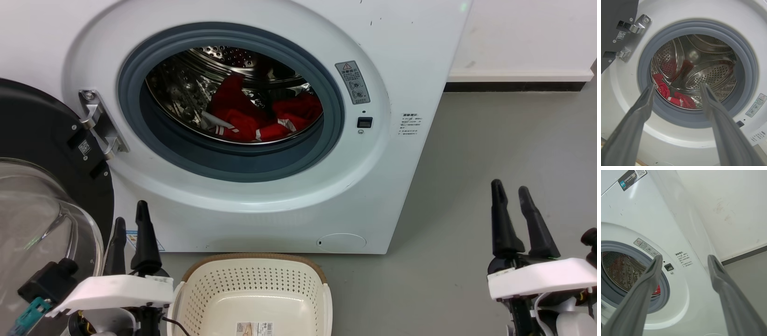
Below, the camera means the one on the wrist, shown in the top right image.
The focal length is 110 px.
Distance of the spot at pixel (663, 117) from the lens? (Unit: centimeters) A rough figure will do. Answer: Maybe 41 centimeters.
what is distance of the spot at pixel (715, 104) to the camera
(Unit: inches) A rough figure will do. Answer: It's about 3 inches away.
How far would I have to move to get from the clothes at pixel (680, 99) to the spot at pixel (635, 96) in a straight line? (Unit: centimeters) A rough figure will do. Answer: My estimate is 22 centimeters.
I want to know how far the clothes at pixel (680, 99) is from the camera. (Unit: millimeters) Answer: 550 millimeters or so.
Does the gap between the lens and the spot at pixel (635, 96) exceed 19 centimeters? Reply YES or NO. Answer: YES.
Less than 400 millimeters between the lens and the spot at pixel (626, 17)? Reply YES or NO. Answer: YES.
